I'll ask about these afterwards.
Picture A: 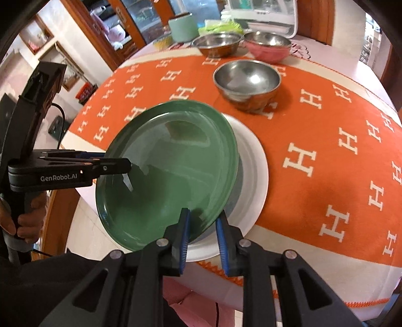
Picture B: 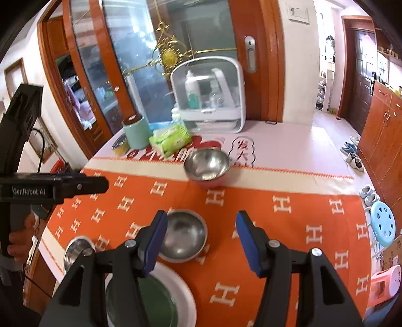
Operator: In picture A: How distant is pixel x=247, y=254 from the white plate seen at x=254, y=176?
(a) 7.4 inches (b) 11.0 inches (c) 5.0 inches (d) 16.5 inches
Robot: c
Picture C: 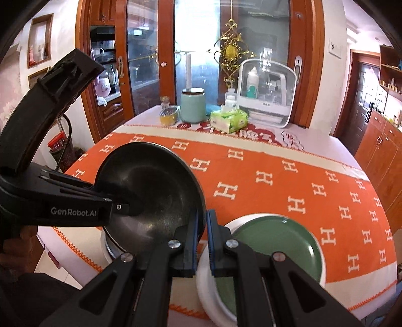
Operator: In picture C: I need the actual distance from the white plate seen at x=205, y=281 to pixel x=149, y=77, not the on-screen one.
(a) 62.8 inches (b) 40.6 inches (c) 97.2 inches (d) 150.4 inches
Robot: b
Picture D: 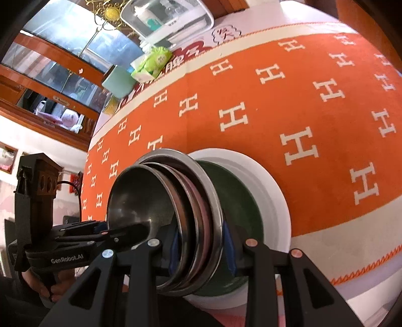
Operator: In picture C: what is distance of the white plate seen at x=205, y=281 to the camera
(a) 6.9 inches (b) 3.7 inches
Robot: a
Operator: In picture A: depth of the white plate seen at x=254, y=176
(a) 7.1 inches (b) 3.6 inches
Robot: a
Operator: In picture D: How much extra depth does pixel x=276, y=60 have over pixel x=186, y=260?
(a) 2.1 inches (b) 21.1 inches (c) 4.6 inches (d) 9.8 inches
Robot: c
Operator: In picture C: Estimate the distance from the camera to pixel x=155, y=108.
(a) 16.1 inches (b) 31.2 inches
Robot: b
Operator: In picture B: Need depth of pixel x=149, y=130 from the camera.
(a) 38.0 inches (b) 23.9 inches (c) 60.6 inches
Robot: b
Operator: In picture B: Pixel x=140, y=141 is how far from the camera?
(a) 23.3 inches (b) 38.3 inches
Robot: a
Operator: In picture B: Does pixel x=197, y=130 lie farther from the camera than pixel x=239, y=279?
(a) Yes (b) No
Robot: a
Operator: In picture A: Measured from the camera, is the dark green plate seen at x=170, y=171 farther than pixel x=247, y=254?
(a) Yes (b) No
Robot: a
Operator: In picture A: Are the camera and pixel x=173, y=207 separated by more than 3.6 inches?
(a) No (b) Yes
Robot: b
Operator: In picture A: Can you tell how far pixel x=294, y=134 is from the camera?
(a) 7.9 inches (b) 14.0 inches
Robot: a
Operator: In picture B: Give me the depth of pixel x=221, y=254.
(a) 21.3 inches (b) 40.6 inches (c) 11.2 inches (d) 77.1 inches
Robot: c
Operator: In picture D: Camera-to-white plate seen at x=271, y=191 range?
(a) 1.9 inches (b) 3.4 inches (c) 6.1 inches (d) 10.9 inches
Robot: c
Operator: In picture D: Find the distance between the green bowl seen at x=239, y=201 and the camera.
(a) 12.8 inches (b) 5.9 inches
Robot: b
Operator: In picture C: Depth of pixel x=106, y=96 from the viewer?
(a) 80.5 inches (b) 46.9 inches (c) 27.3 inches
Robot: b
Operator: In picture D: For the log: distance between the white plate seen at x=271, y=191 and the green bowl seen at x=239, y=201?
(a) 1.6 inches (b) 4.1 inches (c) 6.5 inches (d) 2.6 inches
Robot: a
